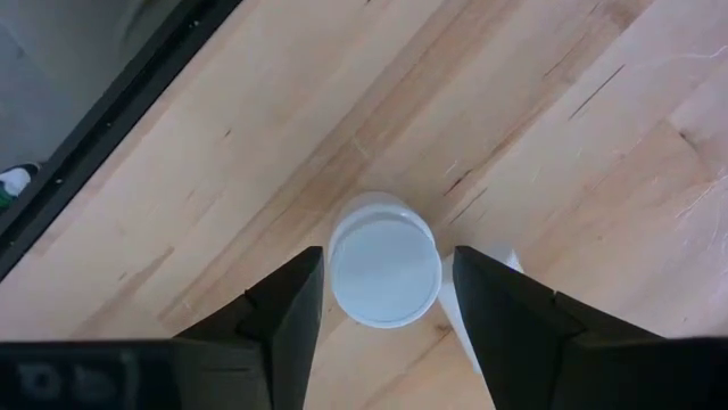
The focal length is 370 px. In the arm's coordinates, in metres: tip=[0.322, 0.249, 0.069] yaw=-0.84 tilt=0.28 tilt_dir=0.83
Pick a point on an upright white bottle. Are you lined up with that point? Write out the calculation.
Upright white bottle: pixel (385, 271)
Spot straight below the gripper: (397, 261)
Error right in the picture ≈ -0.003 m
Error up in the picture ≈ -0.004 m
Picture right, in the arm's axes = (cos(yaw), sin(yaw)) = (cos(-0.84), sin(-0.84)) = (0.667, -0.745)
Picture up, in the arm's axes = (-sin(yaw), cos(yaw)) = (0.745, 0.667)
Move = error right * picture right + error up * picture up = -0.003 * (0.667, -0.745) + (-0.004) * (0.745, 0.667) = (-0.005, 0.000) m
Target = tip + move = (0.322, 0.249) + (-0.005, 0.000) = (0.317, 0.249) m
Distance to move = sqrt((-0.005)^2 + 0.000^2) = 0.005 m
Lined up (within 0.02 m)? 0.005 < 0.02, so yes
